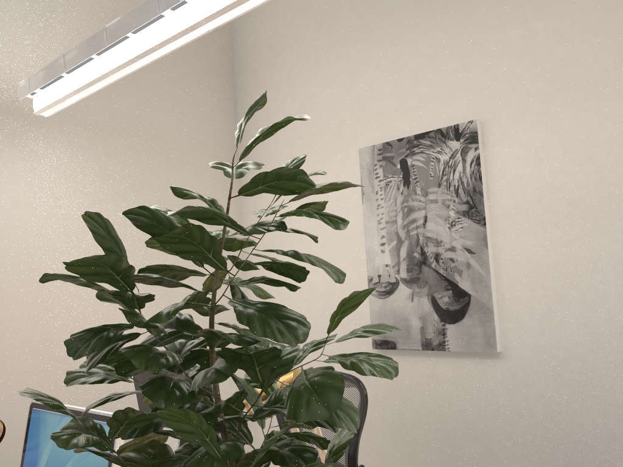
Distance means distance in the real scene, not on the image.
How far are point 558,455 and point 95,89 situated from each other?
8.67 feet

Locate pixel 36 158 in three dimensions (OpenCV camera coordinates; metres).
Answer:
(-1.43, -0.43, 2.81)

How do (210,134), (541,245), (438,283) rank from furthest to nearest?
(210,134), (438,283), (541,245)

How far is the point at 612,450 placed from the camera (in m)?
2.37

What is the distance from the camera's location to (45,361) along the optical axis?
274 centimetres

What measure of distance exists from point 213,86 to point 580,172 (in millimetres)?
2483

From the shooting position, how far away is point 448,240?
9.33 feet

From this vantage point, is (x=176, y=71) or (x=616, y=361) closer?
(x=616, y=361)

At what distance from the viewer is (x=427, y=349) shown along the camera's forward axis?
9.51 feet

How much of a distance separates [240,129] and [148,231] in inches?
8.2

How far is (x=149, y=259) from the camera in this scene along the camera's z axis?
3.27 meters

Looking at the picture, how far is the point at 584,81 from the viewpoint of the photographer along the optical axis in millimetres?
2494

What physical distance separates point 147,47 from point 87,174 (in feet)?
4.28

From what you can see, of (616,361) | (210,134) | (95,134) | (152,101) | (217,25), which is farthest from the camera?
(210,134)

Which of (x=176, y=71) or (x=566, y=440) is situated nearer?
(x=566, y=440)

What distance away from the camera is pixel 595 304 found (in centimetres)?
244

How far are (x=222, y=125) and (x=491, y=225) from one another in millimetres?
2056

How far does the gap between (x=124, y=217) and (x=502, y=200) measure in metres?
2.11

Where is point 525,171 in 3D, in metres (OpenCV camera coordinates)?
(1.05, -0.34, 2.65)

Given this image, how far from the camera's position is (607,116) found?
2431 millimetres

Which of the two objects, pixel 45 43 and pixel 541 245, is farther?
pixel 45 43

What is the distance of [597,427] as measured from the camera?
241cm

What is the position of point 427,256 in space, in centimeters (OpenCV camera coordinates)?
(63, 8, 292)
